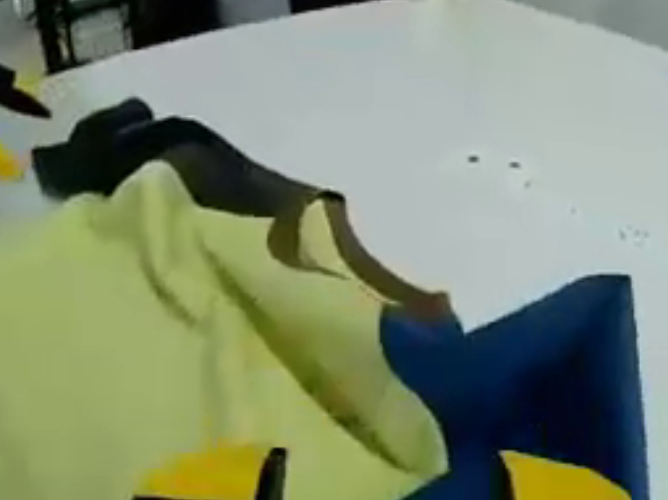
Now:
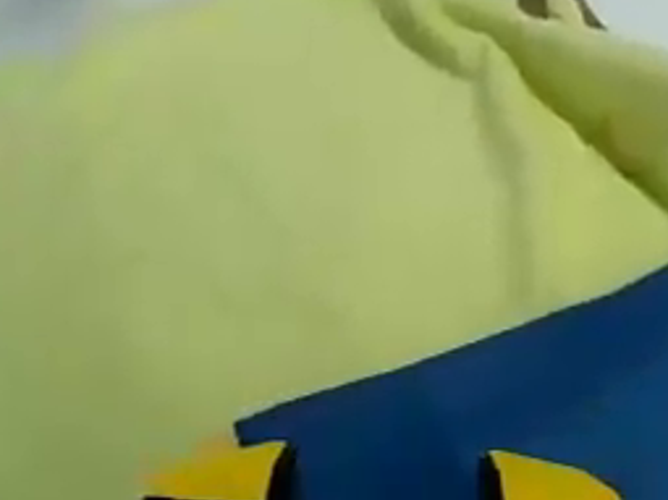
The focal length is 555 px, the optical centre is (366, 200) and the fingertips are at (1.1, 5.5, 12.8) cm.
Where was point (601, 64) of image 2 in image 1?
[310, 319]
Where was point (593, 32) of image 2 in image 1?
[321, 271]
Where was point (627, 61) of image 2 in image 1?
[330, 320]
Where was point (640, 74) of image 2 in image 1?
[340, 334]
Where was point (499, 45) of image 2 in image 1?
[228, 295]
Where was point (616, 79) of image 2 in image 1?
[322, 336]
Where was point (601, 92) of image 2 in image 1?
[311, 346]
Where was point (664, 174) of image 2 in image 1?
[372, 423]
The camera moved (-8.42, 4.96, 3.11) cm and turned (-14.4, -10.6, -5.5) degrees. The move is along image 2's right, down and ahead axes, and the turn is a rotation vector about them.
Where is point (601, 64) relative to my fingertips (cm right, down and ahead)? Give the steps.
Same point in image 1: (310, 319)
Lens distortion: too large to triangulate
Depth ≈ 22.5 cm
Right of the camera ≈ 10.4 cm
Down from the camera ≈ -6.1 cm
From the fingertips = (right, down, depth) - fingertips = (10.4, -6.1, 22.5) - (1.1, 5.5, 12.8) = (9.3, -11.6, 9.7) cm
If I closed now, would that point be between the fingertips? no
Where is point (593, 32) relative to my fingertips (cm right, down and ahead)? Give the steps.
Same point in image 1: (321, 271)
Lens distortion: too large to triangulate
Depth ≈ 23.6 cm
Right of the camera ≈ 10.6 cm
Down from the camera ≈ -7.9 cm
From the fingertips = (right, down, depth) - fingertips = (10.6, -7.9, 23.6) - (1.1, 5.5, 12.8) = (9.5, -13.4, 10.8) cm
If I closed now, would that point be between the fingertips? no
